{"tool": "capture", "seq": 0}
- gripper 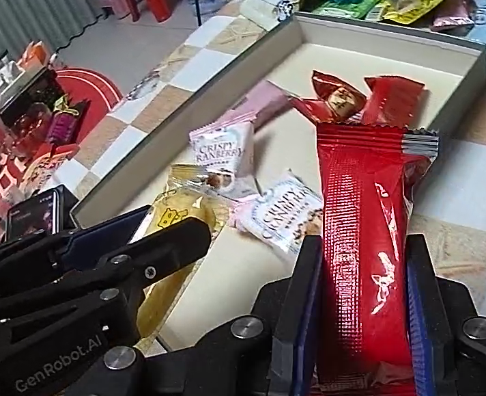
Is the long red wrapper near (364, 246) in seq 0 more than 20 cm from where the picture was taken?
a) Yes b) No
b
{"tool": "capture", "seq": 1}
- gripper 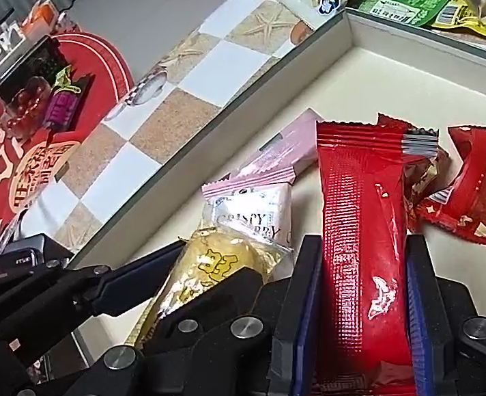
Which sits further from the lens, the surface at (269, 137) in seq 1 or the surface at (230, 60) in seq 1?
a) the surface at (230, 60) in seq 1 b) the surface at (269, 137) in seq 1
a
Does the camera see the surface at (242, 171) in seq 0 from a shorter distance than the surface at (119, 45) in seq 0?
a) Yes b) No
a
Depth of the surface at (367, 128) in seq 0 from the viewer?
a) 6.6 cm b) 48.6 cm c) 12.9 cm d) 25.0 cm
c
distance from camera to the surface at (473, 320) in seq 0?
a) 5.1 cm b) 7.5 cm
b
